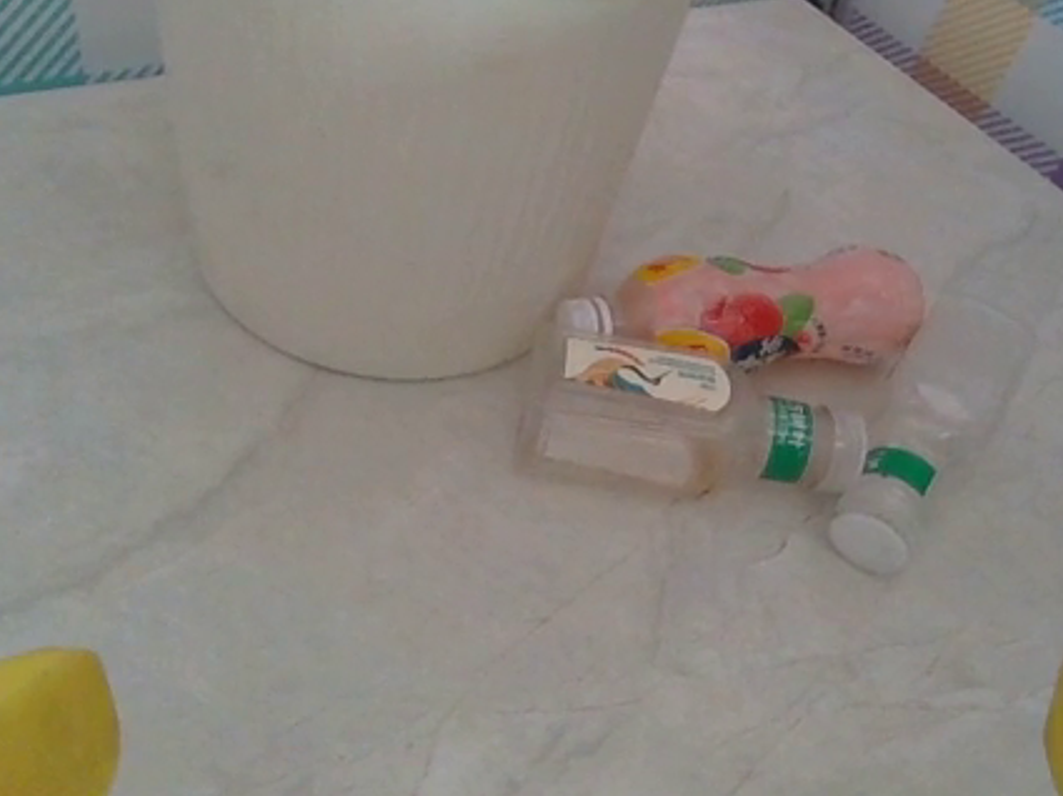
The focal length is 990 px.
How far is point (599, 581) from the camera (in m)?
0.43
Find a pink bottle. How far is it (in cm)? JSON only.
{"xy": [851, 306], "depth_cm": 51.9}
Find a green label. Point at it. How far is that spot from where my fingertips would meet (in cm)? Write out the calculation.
Where the fingertips would meet: at (581, 700), depth ~ 9.3 cm
Green label: at (791, 414), depth ~ 45.7 cm
Ahead = object depth - fingertip depth = 45.7 - 9.3 = 36.4 cm
Right of the fingertips ~ 10.1 cm
Down from the fingertips ~ 0.5 cm
Total distance = sqrt(ahead**2 + right**2 + down**2) = sqrt(36.4**2 + 10.1**2 + 0.5**2) = 37.8 cm
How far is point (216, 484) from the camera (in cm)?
42.8
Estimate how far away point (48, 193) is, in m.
0.54
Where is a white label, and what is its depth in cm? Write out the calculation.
Pixel: (691, 381)
Opposite edges: (567, 354), (728, 389)
Span in the image = sqrt((728 - 567)**2 + (389 - 354)**2) = 165 px
Actual span ~ 7.6 cm
Distance = focal length * actual span / span in the image = 990 * 7.6 / 165 = 45.6 cm
